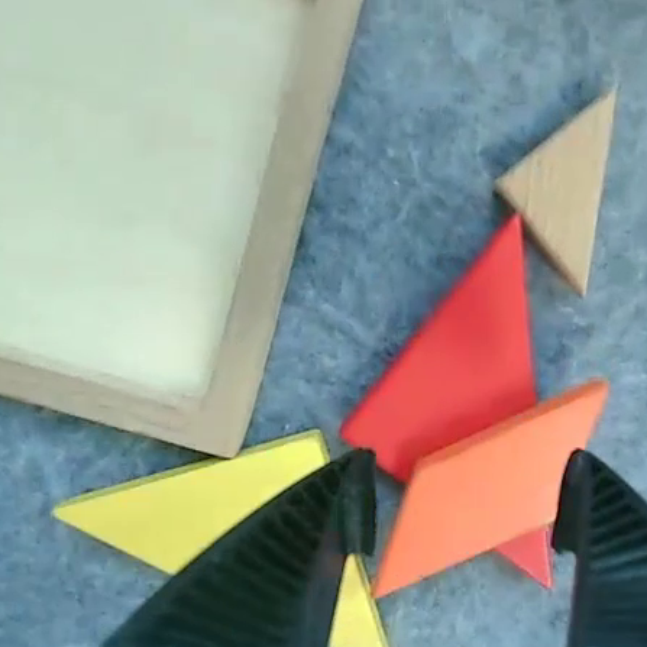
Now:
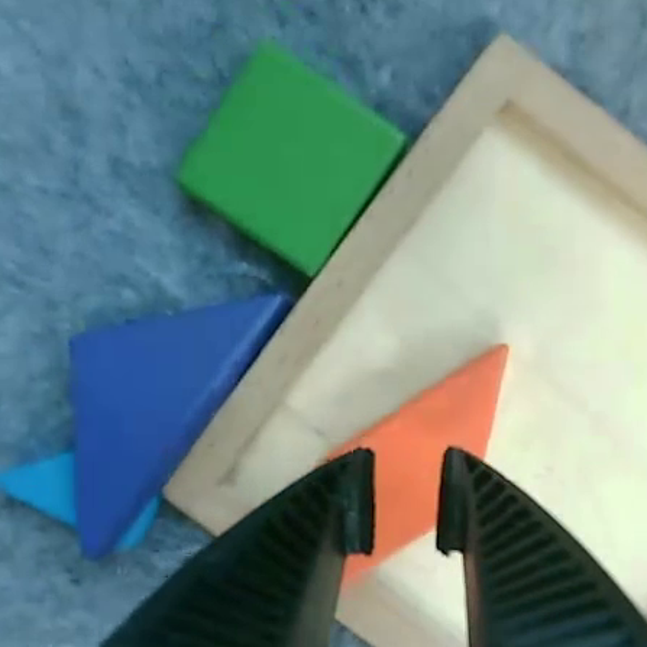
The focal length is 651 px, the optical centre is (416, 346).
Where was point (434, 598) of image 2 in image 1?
[41, 329]
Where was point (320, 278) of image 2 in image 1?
out of view
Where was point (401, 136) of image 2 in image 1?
out of view
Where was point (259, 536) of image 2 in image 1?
on the gripper
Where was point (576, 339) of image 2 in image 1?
[43, 36]
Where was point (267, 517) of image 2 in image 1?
on the gripper
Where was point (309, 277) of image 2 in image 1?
out of view
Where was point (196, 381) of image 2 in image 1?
out of view
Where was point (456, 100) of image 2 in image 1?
out of view
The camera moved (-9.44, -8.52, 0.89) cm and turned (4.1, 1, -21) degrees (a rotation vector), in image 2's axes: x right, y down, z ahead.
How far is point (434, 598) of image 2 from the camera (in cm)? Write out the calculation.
In image 1: (41, 329)
Lens distortion: small
With the camera's turn undone = (41, 329) rotated by (-4.1, -1, 21) degrees = (51, 239)
Parallax in x = 51 - 434 = -383 px
Pixels from centre = 51 - 416 = -365 px
Depth = (focal length * move right - pixels from centre * move ahead) / parallax = (651 * (-9.44) - (-365) * 0.89) / (-383) = (-6145.44 - (-324.85)) / (-383) = -5820.59 / (-383) = 15.2 cm
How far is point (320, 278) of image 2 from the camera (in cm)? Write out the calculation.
In image 1: out of view, so can't triangulate
Estimated depth ~ 13.6 cm
